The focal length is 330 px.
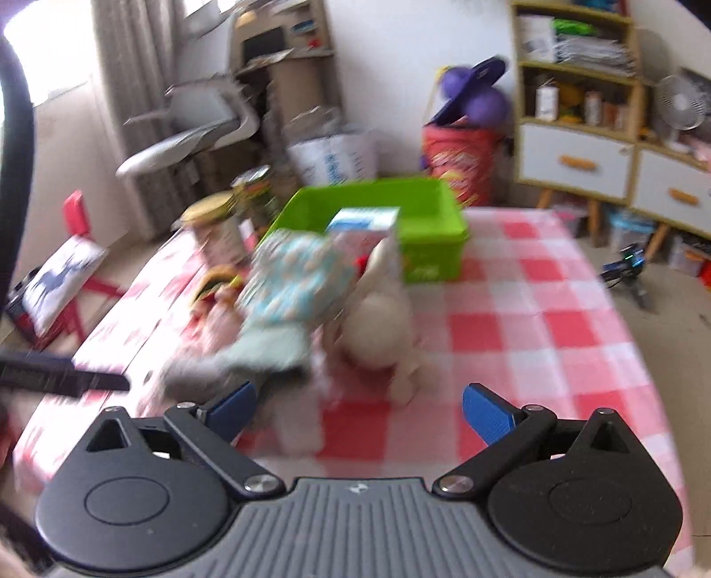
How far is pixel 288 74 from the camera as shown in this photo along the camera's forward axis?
1.121 m

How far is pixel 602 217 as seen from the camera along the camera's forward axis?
0.876m

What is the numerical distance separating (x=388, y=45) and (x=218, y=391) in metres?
1.410

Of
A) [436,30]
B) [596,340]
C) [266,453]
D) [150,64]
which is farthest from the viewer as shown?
[150,64]

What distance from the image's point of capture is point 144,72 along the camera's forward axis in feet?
3.578

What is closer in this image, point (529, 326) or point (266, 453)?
point (266, 453)

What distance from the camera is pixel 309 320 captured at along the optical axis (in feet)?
0.751

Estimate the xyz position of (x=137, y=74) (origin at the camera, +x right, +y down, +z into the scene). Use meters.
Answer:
(-1.091, -1.165, 1.050)

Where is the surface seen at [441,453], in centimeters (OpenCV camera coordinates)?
(6.2, 10.8, 22.7)

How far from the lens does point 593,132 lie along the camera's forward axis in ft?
2.243

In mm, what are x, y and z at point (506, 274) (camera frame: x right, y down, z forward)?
(185, -42, 384)

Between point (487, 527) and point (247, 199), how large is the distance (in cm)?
48.0

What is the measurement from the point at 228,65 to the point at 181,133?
0.401 metres

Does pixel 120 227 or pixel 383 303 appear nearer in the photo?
pixel 383 303

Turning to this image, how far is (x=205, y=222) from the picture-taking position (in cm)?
42.7

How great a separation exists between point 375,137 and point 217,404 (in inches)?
52.61

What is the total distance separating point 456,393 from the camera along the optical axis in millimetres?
267

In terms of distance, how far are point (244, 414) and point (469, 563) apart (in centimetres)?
9.6

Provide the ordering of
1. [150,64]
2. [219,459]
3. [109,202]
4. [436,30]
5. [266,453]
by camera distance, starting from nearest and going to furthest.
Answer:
[219,459] < [266,453] < [436,30] < [150,64] < [109,202]

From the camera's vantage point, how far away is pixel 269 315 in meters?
0.234

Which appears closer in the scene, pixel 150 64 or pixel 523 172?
pixel 523 172

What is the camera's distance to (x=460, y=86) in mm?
804

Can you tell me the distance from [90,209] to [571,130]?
6.841 feet
